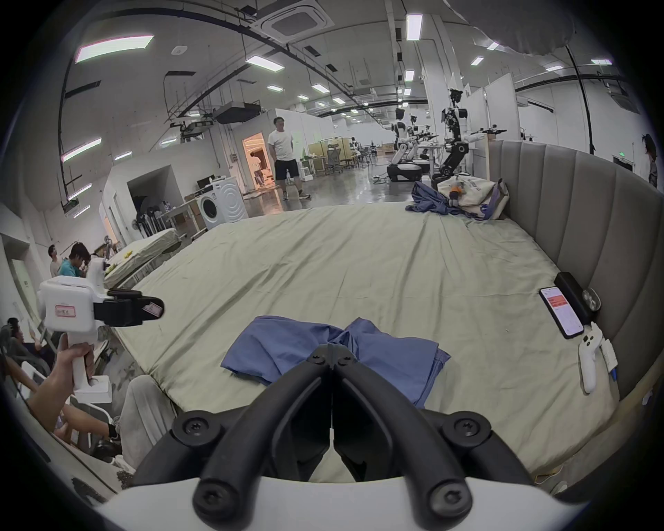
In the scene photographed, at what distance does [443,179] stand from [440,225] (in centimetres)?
191.9

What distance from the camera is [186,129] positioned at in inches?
185.94

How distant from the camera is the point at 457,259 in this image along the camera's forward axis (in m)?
0.482

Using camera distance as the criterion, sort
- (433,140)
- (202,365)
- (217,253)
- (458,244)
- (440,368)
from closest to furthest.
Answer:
(440,368) < (202,365) < (458,244) < (217,253) < (433,140)

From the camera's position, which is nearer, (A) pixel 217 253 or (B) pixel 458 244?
(B) pixel 458 244

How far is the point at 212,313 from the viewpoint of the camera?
0.480 metres

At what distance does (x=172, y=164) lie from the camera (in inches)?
188.16

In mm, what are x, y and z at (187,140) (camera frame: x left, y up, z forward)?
(5529, 4783, 5151)

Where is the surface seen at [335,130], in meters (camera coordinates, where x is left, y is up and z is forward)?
(-0.139, 5.158, 6.359)

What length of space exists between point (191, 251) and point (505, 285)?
1.498 m

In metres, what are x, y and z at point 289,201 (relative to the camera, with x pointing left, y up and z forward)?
(0.910, 1.409, 4.062)

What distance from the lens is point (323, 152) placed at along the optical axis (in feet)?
21.031

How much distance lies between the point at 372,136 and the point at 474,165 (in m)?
4.299

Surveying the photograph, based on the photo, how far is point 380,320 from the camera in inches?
14.75

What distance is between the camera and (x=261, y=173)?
690.8 centimetres

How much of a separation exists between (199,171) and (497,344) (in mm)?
8581

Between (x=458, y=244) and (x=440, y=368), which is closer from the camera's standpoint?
(x=440, y=368)

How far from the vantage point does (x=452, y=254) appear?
0.508 meters

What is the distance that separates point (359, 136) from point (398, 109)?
3.534m

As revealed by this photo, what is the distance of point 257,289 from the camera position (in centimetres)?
54.6

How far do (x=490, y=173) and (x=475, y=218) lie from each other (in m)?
0.357

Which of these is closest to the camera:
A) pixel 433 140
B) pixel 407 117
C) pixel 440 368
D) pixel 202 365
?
pixel 440 368

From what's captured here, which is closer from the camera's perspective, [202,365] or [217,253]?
[202,365]
